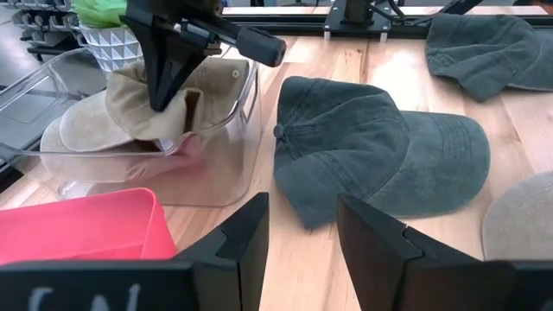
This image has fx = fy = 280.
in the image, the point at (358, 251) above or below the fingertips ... below
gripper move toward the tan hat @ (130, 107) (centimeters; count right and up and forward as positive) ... -14.9, 1.2, 16.4
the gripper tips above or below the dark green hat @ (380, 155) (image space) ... below
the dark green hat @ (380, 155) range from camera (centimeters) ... 26.0
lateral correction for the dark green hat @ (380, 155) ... right
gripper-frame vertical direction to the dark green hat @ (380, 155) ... down
